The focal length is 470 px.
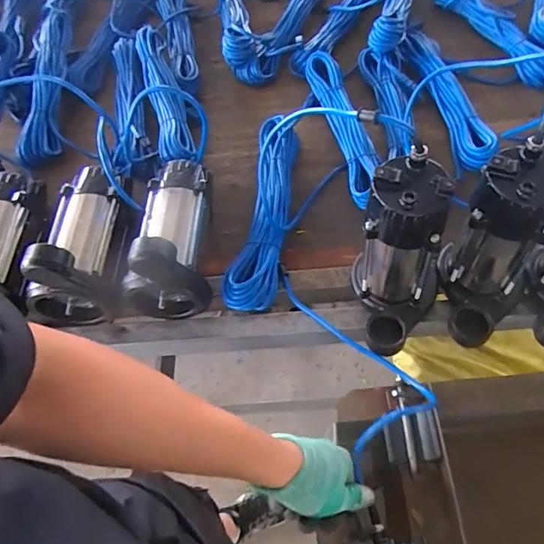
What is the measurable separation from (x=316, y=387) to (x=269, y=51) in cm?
95.1

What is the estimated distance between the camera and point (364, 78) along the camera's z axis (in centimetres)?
88.8

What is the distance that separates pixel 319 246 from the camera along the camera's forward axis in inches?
29.12

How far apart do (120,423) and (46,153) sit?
2.012 ft

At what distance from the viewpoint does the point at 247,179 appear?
0.820 meters

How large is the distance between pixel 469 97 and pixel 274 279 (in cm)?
51.1

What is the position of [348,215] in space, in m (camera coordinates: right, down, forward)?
(0.123, -0.090, 0.743)

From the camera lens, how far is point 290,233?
0.753 metres

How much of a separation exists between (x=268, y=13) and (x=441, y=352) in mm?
978

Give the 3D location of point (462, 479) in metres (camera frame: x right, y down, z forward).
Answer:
(0.301, 0.326, 0.736)

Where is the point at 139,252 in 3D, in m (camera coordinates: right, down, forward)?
(-0.157, -0.024, 0.570)

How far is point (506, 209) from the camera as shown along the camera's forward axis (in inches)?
18.63

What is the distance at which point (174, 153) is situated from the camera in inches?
30.96

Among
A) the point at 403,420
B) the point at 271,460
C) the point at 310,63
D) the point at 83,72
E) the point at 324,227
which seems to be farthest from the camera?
the point at 83,72

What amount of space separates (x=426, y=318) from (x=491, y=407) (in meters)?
0.140

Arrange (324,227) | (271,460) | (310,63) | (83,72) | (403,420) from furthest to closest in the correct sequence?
(83,72)
(310,63)
(324,227)
(403,420)
(271,460)

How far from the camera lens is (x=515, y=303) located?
0.629m

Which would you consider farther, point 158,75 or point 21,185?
point 158,75

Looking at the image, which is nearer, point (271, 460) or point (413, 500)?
point (271, 460)

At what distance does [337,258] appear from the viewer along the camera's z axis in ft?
2.373

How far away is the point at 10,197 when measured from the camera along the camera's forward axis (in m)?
0.729

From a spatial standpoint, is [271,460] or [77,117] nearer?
[271,460]

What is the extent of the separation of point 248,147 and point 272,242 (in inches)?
9.16
